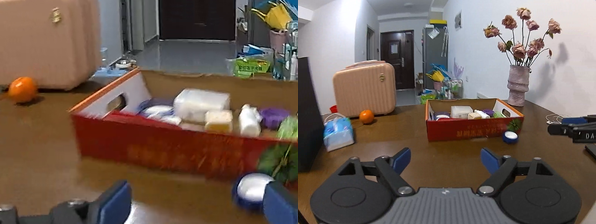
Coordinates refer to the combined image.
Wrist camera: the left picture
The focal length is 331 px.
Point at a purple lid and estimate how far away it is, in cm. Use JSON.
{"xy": [273, 117], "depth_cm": 53.8}
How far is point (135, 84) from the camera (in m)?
0.61
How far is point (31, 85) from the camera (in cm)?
65.6
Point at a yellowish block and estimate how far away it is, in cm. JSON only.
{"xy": [219, 121], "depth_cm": 49.7}
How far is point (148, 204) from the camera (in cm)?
36.7
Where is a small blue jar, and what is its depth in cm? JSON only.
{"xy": [251, 190], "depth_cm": 35.4}
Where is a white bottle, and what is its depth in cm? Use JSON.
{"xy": [249, 119], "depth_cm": 51.8}
